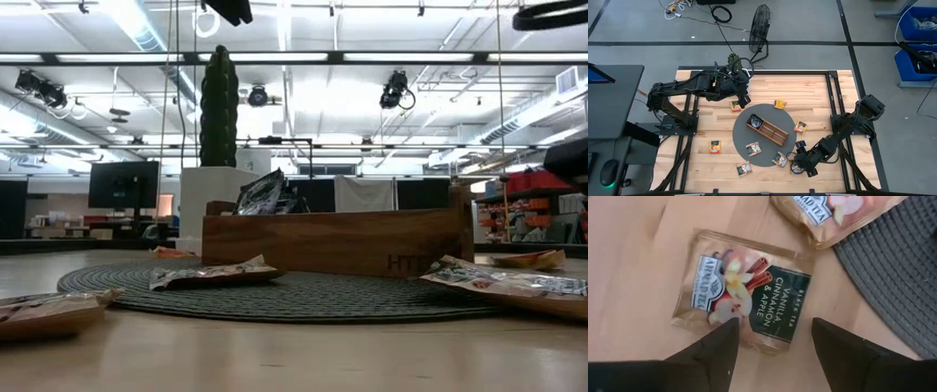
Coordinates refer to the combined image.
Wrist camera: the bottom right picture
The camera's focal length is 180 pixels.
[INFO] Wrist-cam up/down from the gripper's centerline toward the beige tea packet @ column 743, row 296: Up.
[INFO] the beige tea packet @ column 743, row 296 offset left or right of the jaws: Left 2.1 cm.
